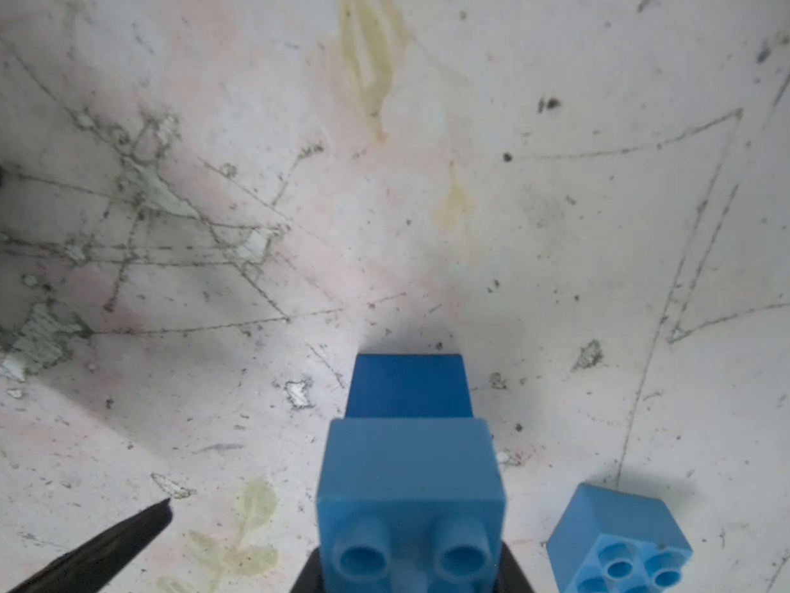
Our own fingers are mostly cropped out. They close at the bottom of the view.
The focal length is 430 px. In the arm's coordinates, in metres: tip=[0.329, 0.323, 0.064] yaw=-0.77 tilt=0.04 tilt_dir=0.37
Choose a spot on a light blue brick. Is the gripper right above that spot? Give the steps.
Light blue brick: pixel (408, 476)
Going straight down, the gripper lands at: (404, 571)
Offset right in the image ≈ 0.000 m
Offset up in the image ≈ 0.033 m
Image right, in the arm's axes = (cos(yaw), sin(yaw)) = (cos(-0.77), sin(-0.77)) = (0.718, -0.696)
Image up, in the arm's axes = (-sin(yaw), cos(yaw)) = (0.696, 0.718)
Move = offset right × image right + offset up × image up = 0.000 × (0.718, -0.696) + 0.033 × (0.696, 0.718) = (0.023, 0.024) m
New position = tip + move = (0.329, 0.323) + (0.023, 0.024) = (0.352, 0.347) m
Distance to move = √(0.023² + 0.024²) = 0.033 m
Lined up (within 0.02 m)? 0.033 ≥ 0.02, so no
